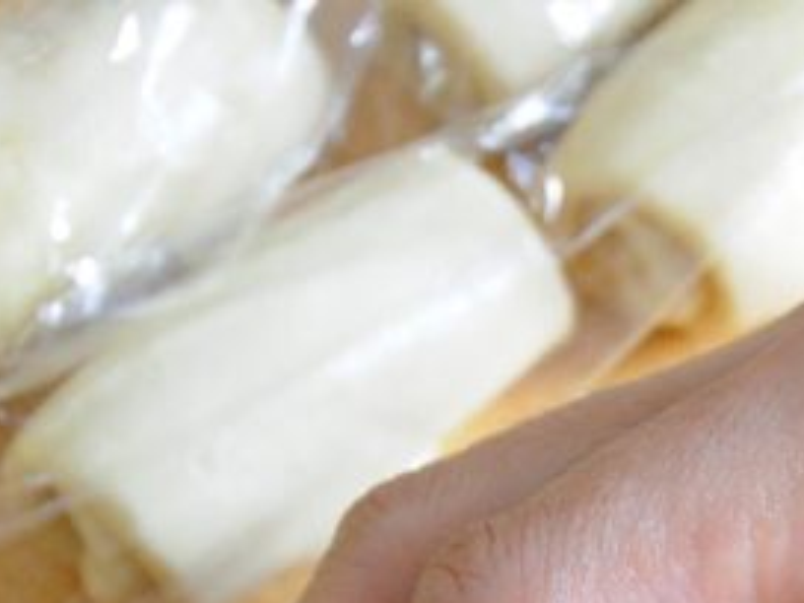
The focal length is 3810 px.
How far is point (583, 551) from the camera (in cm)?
32.9
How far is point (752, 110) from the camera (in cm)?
40.7
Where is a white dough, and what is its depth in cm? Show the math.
Location: (300, 376)
Endpoints: (81, 530), (524, 217)
Span in the image = sqrt((524 - 81)**2 + (530 - 217)**2) = 542 px
True span ~ 5.6 cm
Distance from the camera = focal length * true span / span in the image = 3810 * 5.6 / 542 = 39.4 cm
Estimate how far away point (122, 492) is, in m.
0.386
